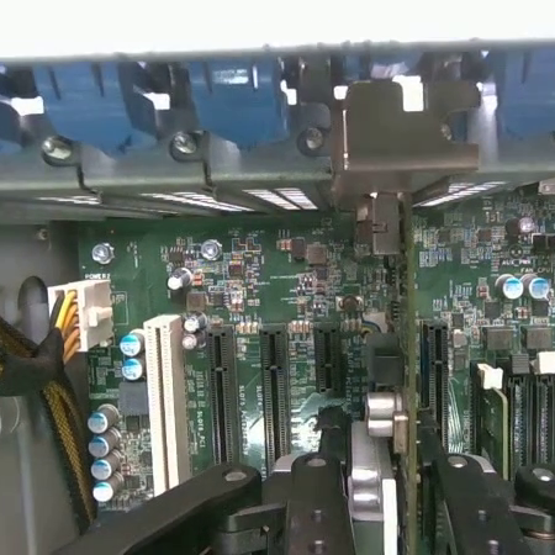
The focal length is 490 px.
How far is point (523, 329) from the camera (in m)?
0.19
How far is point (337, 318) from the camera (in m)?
0.19
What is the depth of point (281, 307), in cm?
18.7
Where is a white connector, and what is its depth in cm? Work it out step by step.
Position in the image: (94, 292)
Edges: (78, 282), (83, 350)
Span in the image = √((83 − 78)² + (350 − 282)²) = 68 px
True span ≈ 2.4 cm
Distance = focal length × true span / span in the image = 490 × 2.4 / 68 = 17.3 cm
